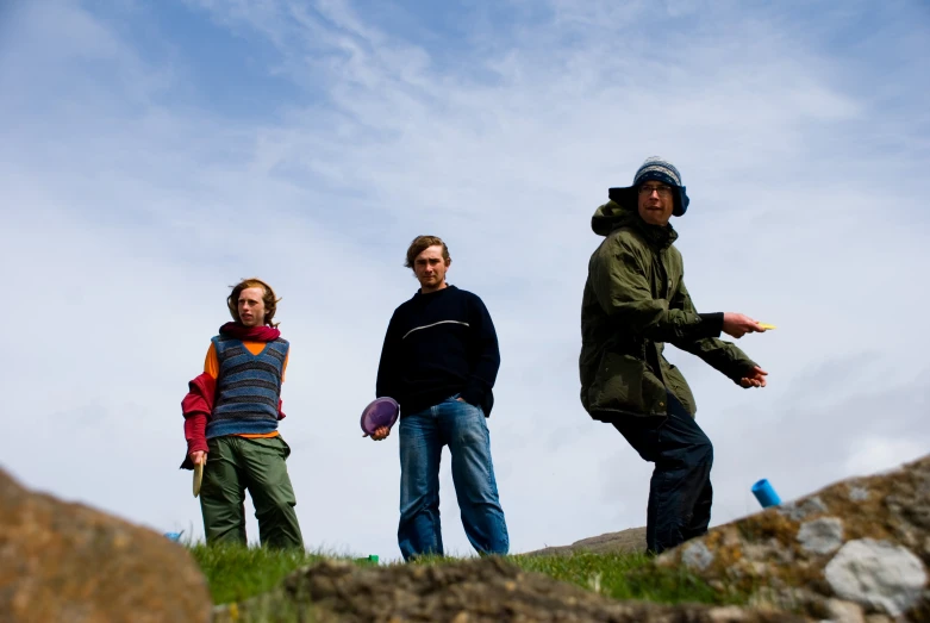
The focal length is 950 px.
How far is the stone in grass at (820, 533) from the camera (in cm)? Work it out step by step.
Endpoints: (796, 535), (843, 535)
Real size ≈ 21.8 cm
Size in pixels = 843 − 796 = 47 px
Depth = focal length × real size / size in pixels = 950 × 21.8 / 47 = 440.6 cm
